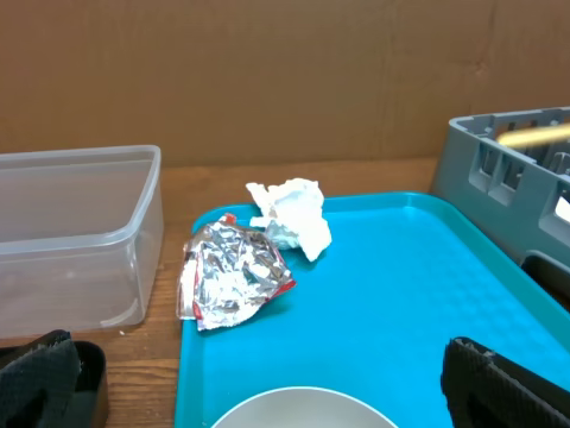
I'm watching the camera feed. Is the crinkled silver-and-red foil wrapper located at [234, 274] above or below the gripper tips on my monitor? Above
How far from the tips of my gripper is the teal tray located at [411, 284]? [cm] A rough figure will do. 30 centimeters
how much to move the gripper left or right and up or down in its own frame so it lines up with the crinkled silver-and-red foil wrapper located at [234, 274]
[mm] Left 23 millimeters / down 112 millimeters
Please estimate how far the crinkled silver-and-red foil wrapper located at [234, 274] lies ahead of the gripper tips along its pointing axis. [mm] 196 millimeters
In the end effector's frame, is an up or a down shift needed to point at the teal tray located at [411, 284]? Down
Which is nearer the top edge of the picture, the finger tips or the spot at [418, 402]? The finger tips
